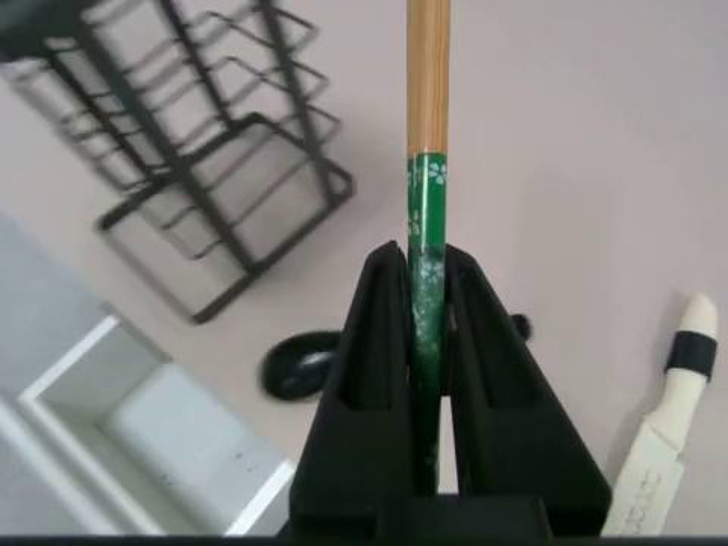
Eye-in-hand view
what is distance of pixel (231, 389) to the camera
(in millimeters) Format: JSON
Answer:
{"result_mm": 301}
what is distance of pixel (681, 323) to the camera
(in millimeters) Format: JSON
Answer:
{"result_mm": 297}
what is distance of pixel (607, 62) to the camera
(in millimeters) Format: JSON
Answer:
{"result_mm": 436}
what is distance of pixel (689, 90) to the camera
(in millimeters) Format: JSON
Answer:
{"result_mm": 412}
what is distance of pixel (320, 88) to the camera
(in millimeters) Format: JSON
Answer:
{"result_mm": 436}
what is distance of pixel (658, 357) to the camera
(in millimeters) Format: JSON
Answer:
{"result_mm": 290}
